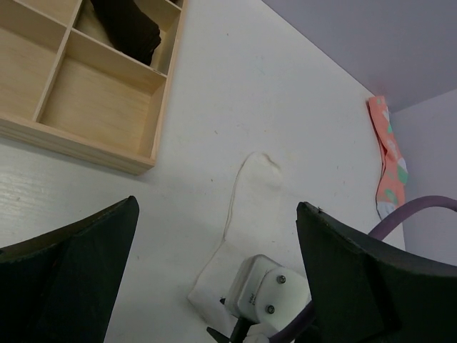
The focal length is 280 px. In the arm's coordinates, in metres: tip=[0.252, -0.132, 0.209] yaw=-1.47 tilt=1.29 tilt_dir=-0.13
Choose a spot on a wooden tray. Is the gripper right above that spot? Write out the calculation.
Wooden tray: at (78, 99)
Where the gripper would land: (107, 236)
Gap right in the image ≈ -0.053 m
Gap up in the image ≈ 0.145 m
Image right, in the arm's axes = (cos(yaw), sin(yaw)) = (cos(-1.47), sin(-1.47)) = (0.101, -0.995)
Image up, in the arm's axes = (-sin(yaw), cos(yaw)) = (0.995, 0.101)
Move = gap right × image right + gap up × image up = -0.053 × (0.101, -0.995) + 0.145 × (0.995, 0.101) = (0.139, 0.067) m
New position = tip + move = (0.252, -0.132) + (0.139, 0.067) = (0.391, -0.065) m
Length of the move = √(0.139² + 0.067²) = 0.154 m
Lined up (within 0.02 m)? 0.154 ≥ 0.02, so no
